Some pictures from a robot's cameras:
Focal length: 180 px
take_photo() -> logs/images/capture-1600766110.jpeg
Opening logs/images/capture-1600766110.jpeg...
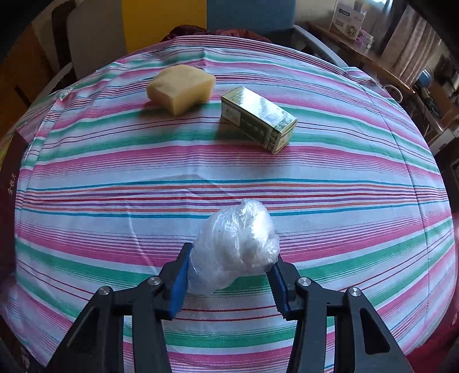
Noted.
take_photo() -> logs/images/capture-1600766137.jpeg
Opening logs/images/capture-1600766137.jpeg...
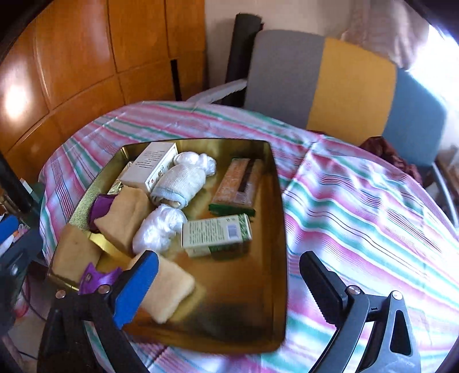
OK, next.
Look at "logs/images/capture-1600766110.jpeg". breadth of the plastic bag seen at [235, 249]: 53 mm
